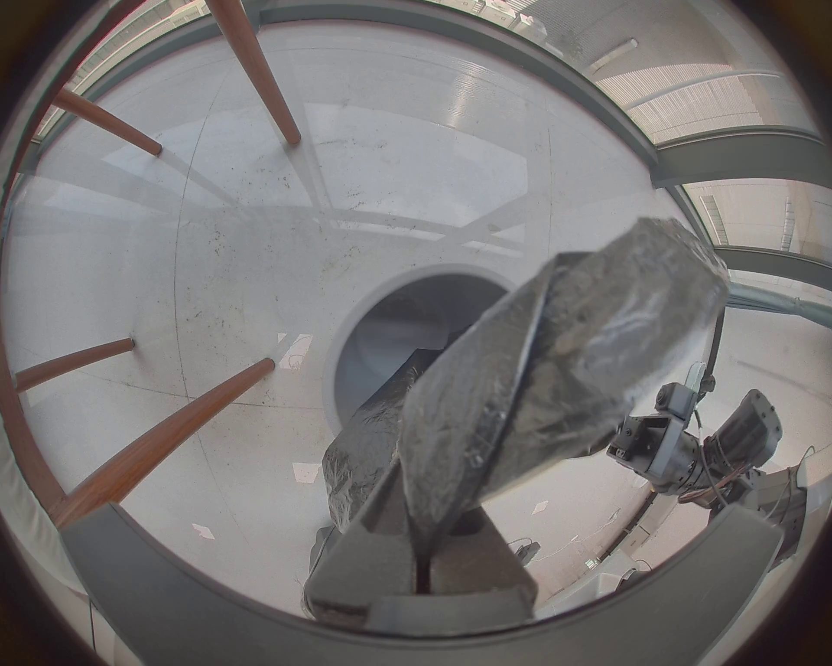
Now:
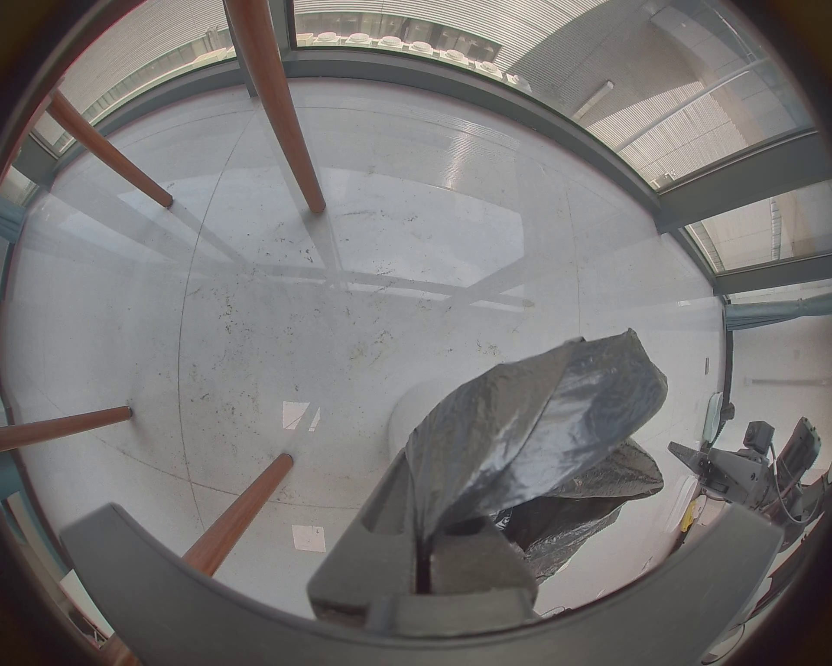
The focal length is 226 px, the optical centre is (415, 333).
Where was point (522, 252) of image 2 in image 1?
[493, 180]
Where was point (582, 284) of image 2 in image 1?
[557, 218]
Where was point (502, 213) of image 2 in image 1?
[476, 142]
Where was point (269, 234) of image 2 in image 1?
[251, 166]
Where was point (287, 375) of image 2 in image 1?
[268, 287]
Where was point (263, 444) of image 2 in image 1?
[249, 351]
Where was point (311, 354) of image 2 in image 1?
[288, 267]
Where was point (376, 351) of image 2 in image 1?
[345, 264]
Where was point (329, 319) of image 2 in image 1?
[303, 236]
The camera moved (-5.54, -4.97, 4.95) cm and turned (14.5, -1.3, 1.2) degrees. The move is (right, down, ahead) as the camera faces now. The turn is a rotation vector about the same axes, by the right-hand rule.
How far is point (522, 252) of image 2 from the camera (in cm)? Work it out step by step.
In image 1: (493, 180)
Lens distortion: too large to triangulate
Depth ≈ 45.2 cm
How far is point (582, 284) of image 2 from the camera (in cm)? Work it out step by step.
In image 1: (557, 218)
Lens distortion: too large to triangulate
Depth ≈ 49.7 cm
